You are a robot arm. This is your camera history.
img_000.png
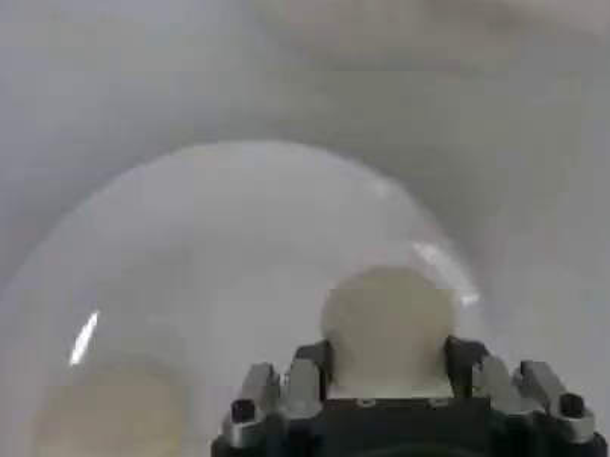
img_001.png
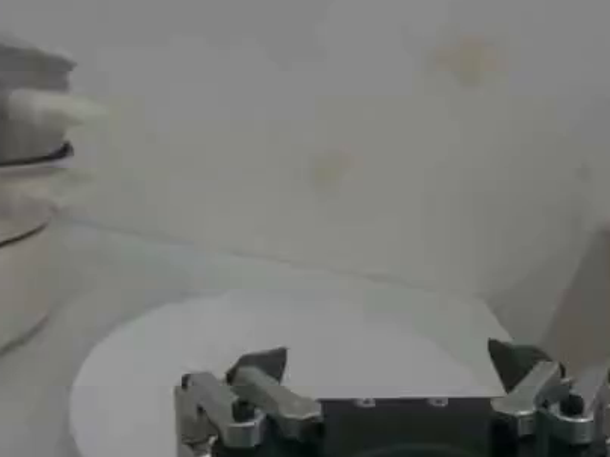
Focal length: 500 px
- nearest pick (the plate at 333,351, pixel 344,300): plate at 333,351
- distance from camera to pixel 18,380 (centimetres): 38.0
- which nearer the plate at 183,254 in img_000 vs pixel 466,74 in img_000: plate at 183,254 in img_000
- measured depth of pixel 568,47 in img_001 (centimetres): 62.4
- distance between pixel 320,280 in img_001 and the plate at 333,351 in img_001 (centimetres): 20.1
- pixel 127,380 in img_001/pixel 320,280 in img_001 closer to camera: pixel 127,380 in img_001
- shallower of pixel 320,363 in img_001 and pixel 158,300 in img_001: pixel 320,363 in img_001
